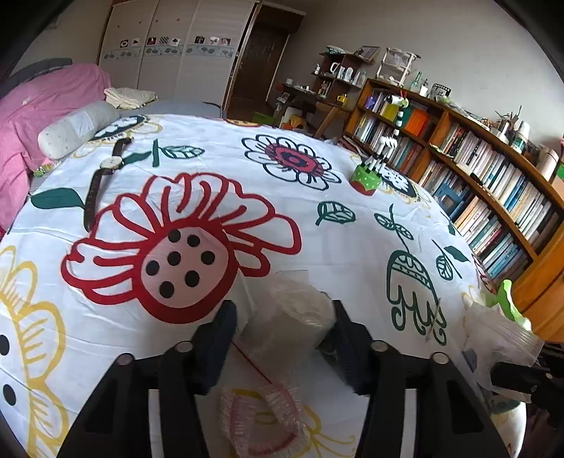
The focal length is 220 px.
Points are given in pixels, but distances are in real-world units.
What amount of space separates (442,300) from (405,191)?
275mm

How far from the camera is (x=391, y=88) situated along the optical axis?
104.1 centimetres

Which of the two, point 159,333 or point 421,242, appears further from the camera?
point 421,242

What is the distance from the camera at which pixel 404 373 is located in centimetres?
5.7

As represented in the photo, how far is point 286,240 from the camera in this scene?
185 millimetres

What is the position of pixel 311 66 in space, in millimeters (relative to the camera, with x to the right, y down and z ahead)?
(410, -2718, 2379)

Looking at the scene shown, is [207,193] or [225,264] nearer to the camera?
[225,264]

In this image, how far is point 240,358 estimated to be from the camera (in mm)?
112

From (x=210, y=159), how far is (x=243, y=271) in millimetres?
161

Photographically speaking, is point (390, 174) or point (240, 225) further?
point (390, 174)

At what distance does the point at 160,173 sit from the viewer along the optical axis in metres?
0.20

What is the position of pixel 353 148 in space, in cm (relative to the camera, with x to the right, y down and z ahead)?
(51.5, -73.8, 142.7)

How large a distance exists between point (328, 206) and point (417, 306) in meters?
0.15

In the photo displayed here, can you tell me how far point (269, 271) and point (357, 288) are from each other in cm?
7.7

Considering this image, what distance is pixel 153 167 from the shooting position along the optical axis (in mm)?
199

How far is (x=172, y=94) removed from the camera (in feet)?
7.52

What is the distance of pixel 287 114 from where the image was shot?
2358mm
